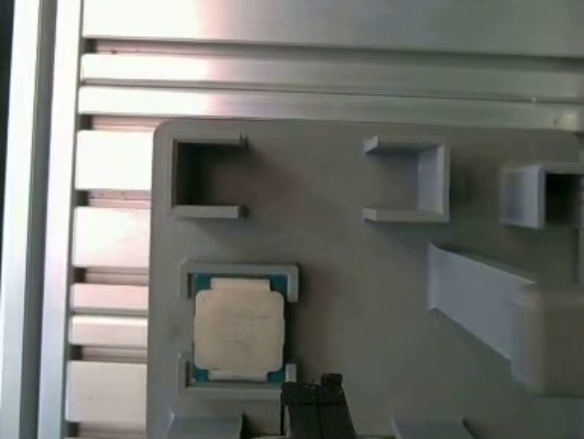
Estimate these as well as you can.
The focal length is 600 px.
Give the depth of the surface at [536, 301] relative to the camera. The surface at [536, 301] sits about 172 millimetres away.
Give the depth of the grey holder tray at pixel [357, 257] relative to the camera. The grey holder tray at pixel [357, 257] sits about 309 millimetres away.
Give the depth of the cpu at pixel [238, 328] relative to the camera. The cpu at pixel [238, 328] sits about 294 millimetres away.
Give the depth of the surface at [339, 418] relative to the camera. The surface at [339, 418] sits about 137 millimetres away.
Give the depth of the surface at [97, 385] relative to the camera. The surface at [97, 385] sits about 317 millimetres away.
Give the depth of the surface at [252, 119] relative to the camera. The surface at [252, 119] sits about 312 millimetres away.
